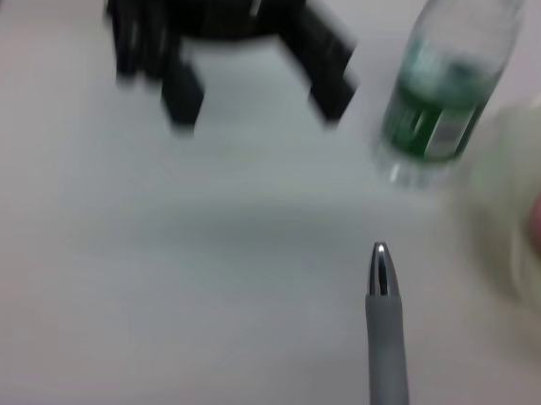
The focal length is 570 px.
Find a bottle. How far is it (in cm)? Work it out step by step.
Pixel: (465, 31)
Edges: (409, 44), (497, 81)
Size in pixels = sqrt((497 - 409)^2 + (81 - 44)^2) = 95 px
True size: about 5.8 cm
Depth = focal length * true size / size in pixels = 570 * 5.8 / 95 = 34.8 cm
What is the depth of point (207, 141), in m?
0.453
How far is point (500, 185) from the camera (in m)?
0.397
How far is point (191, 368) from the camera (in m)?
0.327
